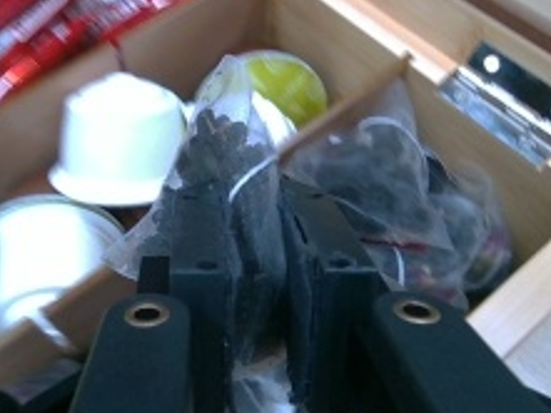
- distance from camera to the spot at (380, 43), in inches? Use a full sentence.
- The distance between the lens and the spot at (380, 43) is 7.3 inches.
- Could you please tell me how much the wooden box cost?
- Sorry, the photo can't show its price.
- Give me the range from the camera to the spot at (412, 100). In inches, please. Tell me briefly.
- The spot at (412, 100) is at a depth of 7.3 inches.
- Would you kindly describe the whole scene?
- A dark gripper reaches into a wooden box with dividers and holds a sheer bag with dark contents. Around it in the compartments are white round containers, a yellow-green round item and another sheer bag. Shiny red packets are visible at the upper left, and a metal hinge is at the upper right.
- Camera distance of the spot at (133, 65), in inches? Use a full sentence.
- The spot at (133, 65) appears at a camera distance of 7.4 inches.
- Which lies at the greater depth: the point located at (410, 187) or the spot at (188, 65)? Use a full sentence.
- Ranking the point located at (410, 187) and the spot at (188, 65) by depth, the farther comes out as the spot at (188, 65).
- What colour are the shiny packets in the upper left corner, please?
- They are mostly red.
